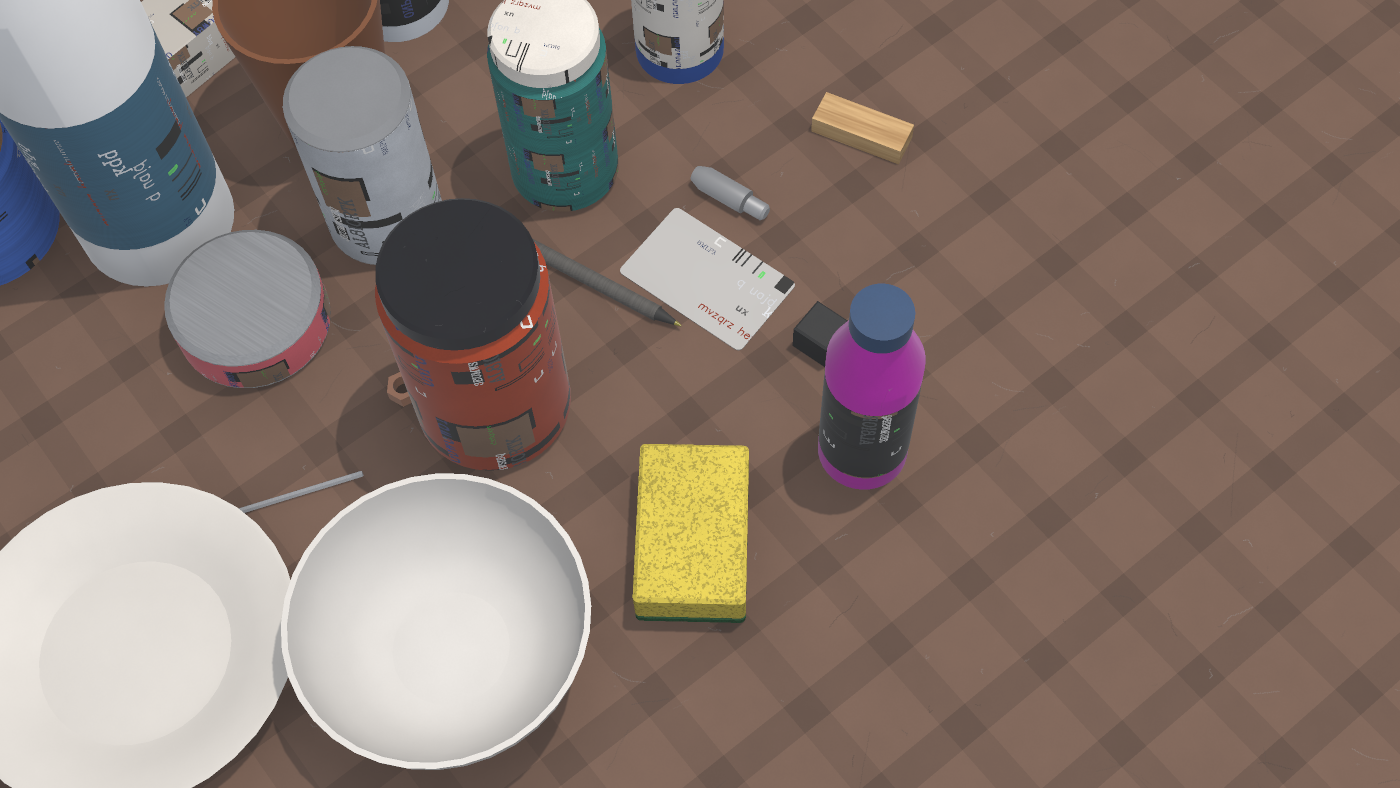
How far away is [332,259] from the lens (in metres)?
1.013

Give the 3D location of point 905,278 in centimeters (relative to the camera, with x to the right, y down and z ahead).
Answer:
(11.6, -6.5, 99.9)

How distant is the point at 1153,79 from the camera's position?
3.465ft

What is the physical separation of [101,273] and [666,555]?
0.375 metres

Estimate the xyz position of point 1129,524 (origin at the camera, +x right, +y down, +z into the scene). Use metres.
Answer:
(0.225, 0.068, 0.931)

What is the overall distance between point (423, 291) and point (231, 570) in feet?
0.658

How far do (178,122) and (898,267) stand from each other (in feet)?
1.305

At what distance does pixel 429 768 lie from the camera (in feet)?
2.711

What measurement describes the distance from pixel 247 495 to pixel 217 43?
0.942 feet

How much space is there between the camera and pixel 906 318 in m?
0.816

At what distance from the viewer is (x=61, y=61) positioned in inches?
32.60

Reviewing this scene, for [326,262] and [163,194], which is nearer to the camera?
[163,194]

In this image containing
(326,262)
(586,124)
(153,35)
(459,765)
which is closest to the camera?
(459,765)

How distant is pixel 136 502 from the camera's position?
3.046 feet

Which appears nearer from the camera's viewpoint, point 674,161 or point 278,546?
point 278,546

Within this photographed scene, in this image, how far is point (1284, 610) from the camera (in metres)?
0.908

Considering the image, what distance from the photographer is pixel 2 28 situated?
799mm
